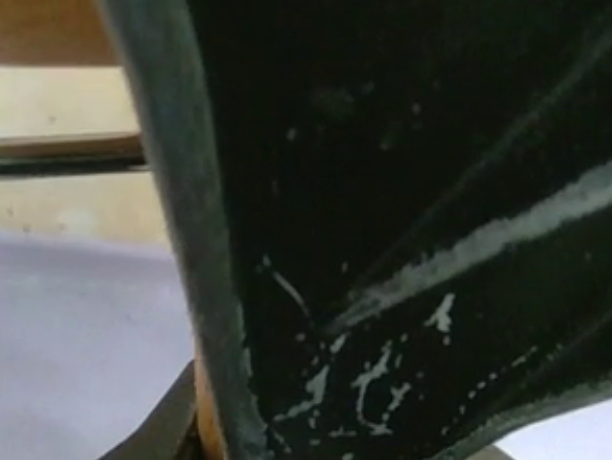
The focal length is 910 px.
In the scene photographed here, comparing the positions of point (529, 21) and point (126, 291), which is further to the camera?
point (126, 291)

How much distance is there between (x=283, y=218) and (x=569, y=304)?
0.071ft

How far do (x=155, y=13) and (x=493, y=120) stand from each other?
22 millimetres

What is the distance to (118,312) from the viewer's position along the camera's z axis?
19.7 centimetres

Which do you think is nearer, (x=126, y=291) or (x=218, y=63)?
(x=218, y=63)

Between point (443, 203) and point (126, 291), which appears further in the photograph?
point (126, 291)

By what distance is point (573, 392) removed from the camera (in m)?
0.07

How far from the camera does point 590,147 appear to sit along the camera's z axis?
57mm

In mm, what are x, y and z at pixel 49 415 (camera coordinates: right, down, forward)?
(-54, 39, 188)

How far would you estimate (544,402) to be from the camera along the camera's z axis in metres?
0.07

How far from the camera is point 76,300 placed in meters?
0.20

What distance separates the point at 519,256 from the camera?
0.203ft

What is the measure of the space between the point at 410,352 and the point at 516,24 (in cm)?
2.6

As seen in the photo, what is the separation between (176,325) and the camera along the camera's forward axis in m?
0.20

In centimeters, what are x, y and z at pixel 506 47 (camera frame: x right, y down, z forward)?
(1.2, -1.1, 5.4)

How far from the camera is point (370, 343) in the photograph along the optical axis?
0.07 meters

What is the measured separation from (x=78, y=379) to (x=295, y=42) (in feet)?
0.50

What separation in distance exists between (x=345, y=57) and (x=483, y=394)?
30 mm

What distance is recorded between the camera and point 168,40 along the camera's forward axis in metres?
0.05

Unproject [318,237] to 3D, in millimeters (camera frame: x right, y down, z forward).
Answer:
(1, 1, 62)

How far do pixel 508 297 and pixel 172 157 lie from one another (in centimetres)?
2.6
